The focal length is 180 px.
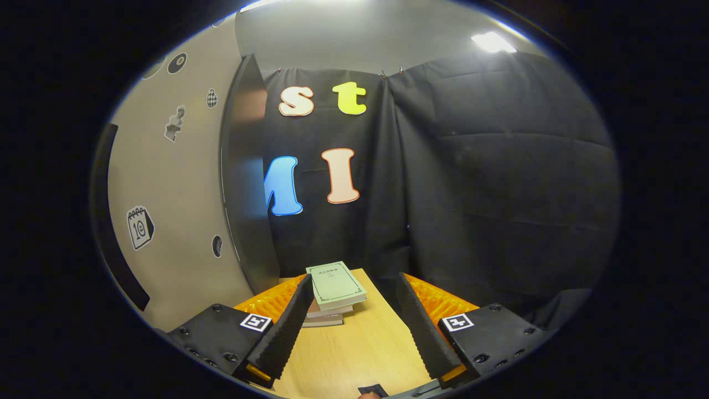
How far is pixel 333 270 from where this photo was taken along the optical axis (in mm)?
611

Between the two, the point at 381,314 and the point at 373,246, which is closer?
the point at 381,314

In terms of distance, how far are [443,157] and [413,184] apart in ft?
0.755

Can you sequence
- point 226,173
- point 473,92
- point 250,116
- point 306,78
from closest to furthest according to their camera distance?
point 226,173, point 250,116, point 473,92, point 306,78

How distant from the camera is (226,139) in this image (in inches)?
10.30

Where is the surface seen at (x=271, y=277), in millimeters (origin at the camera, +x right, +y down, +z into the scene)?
(-286, 283, 506)

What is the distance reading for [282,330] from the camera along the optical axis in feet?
0.206

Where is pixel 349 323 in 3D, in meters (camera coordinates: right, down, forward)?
(-0.018, 0.408, 0.420)

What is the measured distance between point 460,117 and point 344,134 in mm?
601

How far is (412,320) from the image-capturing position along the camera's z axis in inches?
3.36

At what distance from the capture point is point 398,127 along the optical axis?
0.903m

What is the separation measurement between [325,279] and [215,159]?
52.0cm

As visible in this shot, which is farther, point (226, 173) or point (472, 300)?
point (472, 300)

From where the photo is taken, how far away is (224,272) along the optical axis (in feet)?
0.748

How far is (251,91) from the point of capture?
0.338 metres

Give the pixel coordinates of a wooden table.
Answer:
(359, 354)

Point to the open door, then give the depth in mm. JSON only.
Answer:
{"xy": [243, 177], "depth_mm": 372}

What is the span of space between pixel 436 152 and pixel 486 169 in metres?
0.264

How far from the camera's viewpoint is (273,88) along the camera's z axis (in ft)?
2.335
